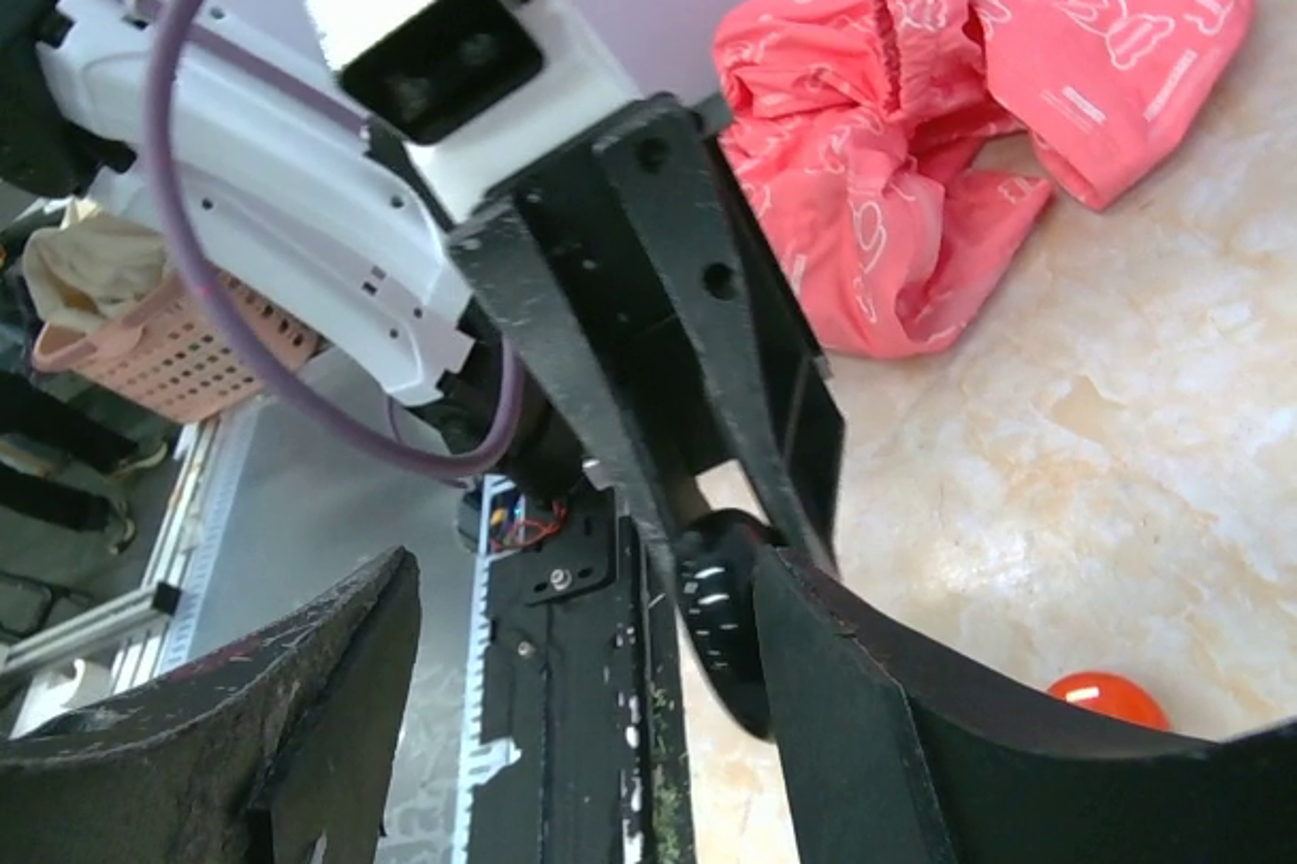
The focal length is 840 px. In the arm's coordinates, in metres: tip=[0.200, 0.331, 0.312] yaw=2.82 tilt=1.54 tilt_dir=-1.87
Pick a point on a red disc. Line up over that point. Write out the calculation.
Red disc: at (1099, 692)
Going straight down, the gripper lands at: (687, 643)
Offset right in the picture ≈ 0.077 m
Offset up in the picture ≈ 0.053 m (measured parallel to the ground, though from here the point appears below the landing spot)
Picture right, in the arm's axes = (cos(yaw), sin(yaw)) = (cos(2.82), sin(2.82)) = (-0.949, 0.316)
Picture up, in the arm's axes = (-sin(yaw), cos(yaw)) = (-0.316, -0.949)
Move = offset right × picture right + offset up × picture up = 0.077 × (-0.949, 0.316) + 0.053 × (-0.316, -0.949) = (-0.090, -0.026) m
Goal = tip + move = (0.200, 0.331) + (-0.090, -0.026) = (0.110, 0.305) m
Distance to move = √((-0.090)² + (-0.026)²) = 0.094 m
Lined up to begin with (within 0.02 m)? 0.094 ≥ 0.02, so no
